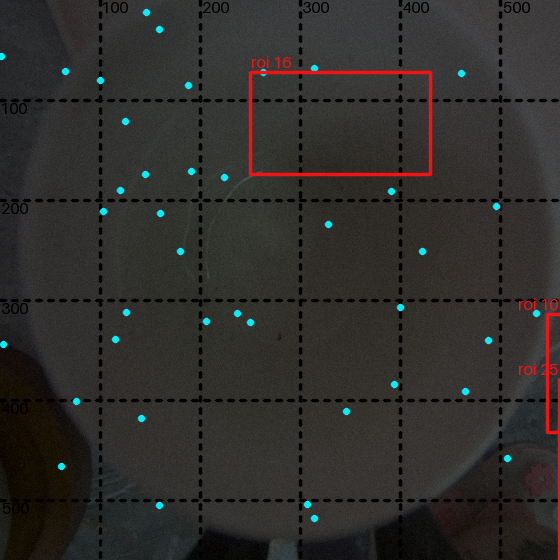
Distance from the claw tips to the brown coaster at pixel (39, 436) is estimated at 10.5 cm.
